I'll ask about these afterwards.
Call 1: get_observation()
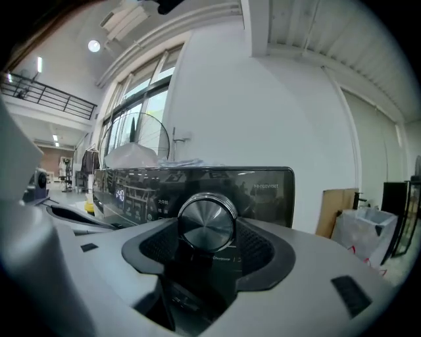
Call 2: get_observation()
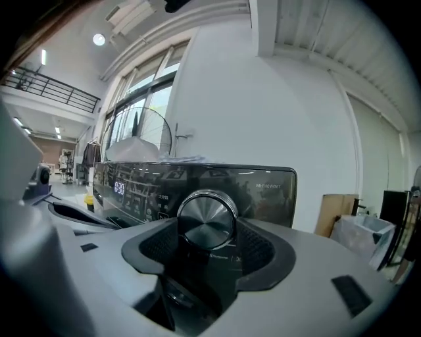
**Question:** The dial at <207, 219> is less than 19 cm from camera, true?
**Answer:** Yes.

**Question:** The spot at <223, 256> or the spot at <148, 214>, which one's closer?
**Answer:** The spot at <223, 256>.

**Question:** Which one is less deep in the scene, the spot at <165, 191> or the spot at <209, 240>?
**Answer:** The spot at <209, 240>.

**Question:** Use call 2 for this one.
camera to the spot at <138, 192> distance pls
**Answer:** 11.5 cm.

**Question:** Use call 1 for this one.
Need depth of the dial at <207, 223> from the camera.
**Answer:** 8.9 cm.

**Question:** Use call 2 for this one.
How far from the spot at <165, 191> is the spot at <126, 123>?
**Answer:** 253.2 cm.

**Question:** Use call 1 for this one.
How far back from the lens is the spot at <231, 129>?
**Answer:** 83.1 cm.

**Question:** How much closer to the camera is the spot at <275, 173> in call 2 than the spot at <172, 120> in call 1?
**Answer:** 89.6 cm.

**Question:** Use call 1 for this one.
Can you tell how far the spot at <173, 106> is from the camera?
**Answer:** 99.9 cm.

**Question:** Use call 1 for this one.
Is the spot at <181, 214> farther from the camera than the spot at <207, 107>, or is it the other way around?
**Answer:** The spot at <207, 107>.

